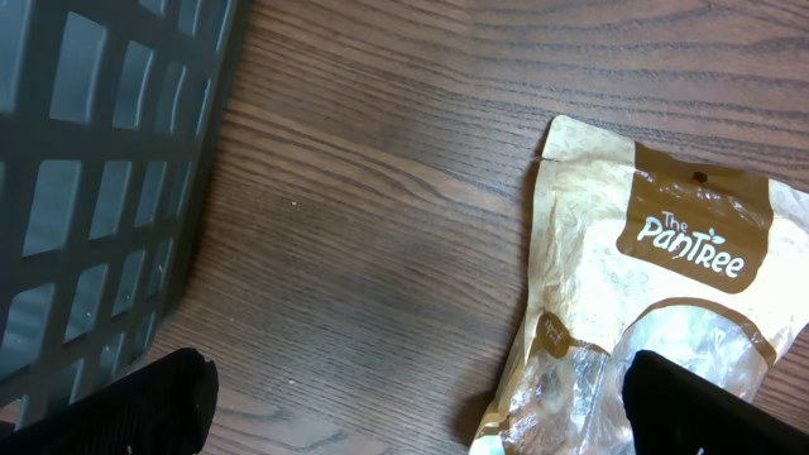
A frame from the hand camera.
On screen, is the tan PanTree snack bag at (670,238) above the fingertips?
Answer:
Yes.
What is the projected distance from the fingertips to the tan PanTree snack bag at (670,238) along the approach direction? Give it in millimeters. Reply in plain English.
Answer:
Around 100 mm to go.
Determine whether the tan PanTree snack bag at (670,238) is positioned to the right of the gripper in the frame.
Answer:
Yes
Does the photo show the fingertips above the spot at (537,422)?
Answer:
Yes.
